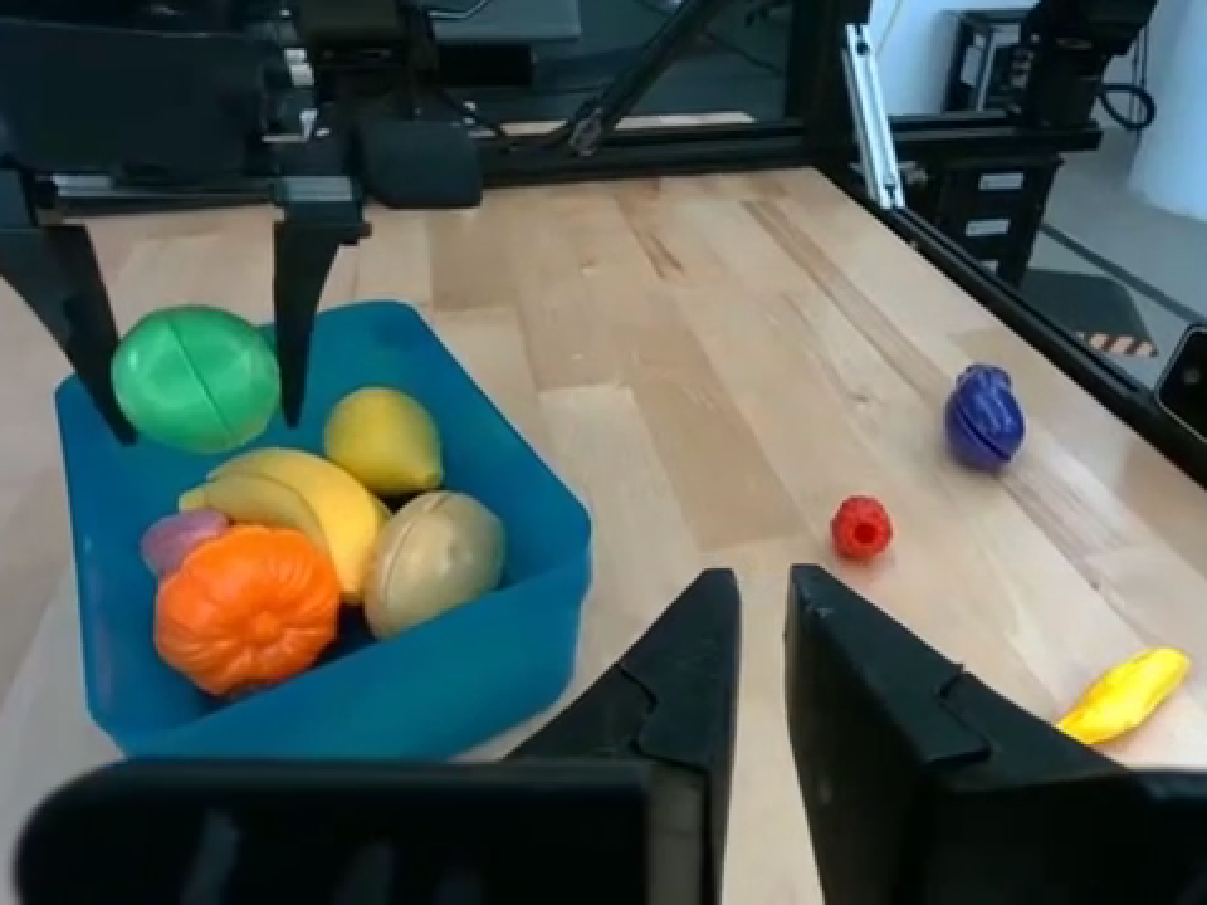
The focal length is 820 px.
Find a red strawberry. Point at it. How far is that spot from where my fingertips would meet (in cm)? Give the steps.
Where the fingertips would meet: at (764, 604), depth ≈ 11.0 cm
Red strawberry: at (863, 529), depth ≈ 30.8 cm
Ahead = object depth - fingertip depth = 30.8 - 11.0 = 19.8 cm
Right of the fingertips ≈ 5.6 cm
Down from the fingertips ≈ 0.6 cm
Distance = sqrt(ahead^2 + right^2 + down^2) = sqrt(19.8^2 + 5.6^2 + 0.6^2) = 20.6 cm
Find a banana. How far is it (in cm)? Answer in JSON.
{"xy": [348, 514], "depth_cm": 27.9}
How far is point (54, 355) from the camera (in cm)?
42.3
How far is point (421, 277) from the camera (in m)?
0.51
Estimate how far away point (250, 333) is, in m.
0.26
